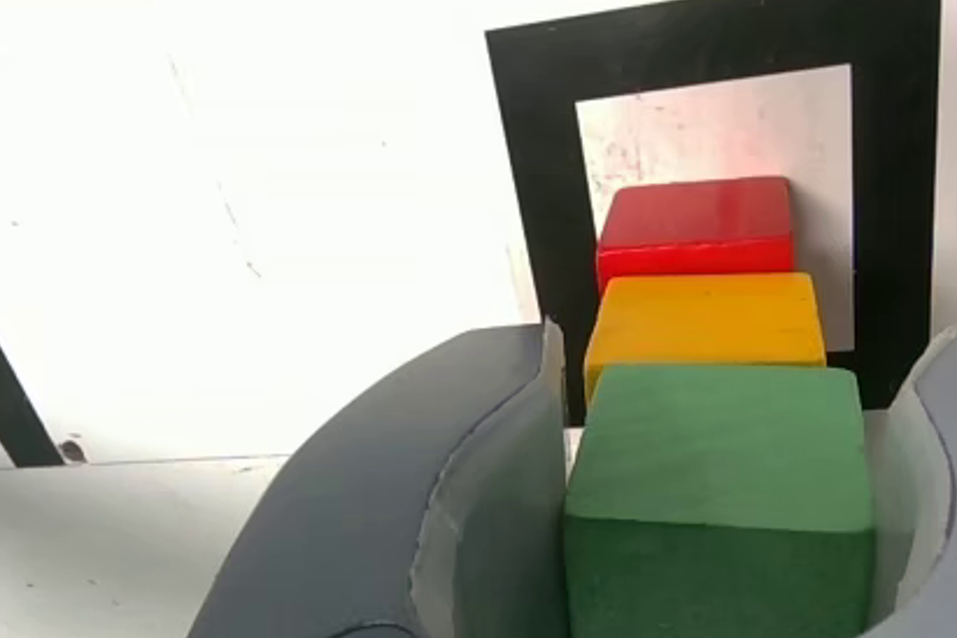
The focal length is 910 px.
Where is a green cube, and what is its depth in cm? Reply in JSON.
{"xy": [718, 497], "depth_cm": 11.5}
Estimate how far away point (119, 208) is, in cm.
24.4
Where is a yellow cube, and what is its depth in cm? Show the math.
Position in the image: (739, 317)
Edges: (593, 340), (814, 307)
Apparent size = sqrt((814 - 593)^2 + (340 - 307)^2) = 223 px
True size: about 4.1 cm
Distance = focal length * true size / apparent size = 910 * 4.1 / 223 = 16.7 cm
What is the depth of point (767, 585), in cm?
11.2
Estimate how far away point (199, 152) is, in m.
0.232
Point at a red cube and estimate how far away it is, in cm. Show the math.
Position in the image: (709, 224)
Edges: (599, 240), (791, 221)
Apparent size = sqrt((791 - 599)^2 + (240 - 221)^2) = 193 px
True size: about 4.0 cm
Distance = focal length * true size / apparent size = 910 * 4.0 / 193 = 18.9 cm
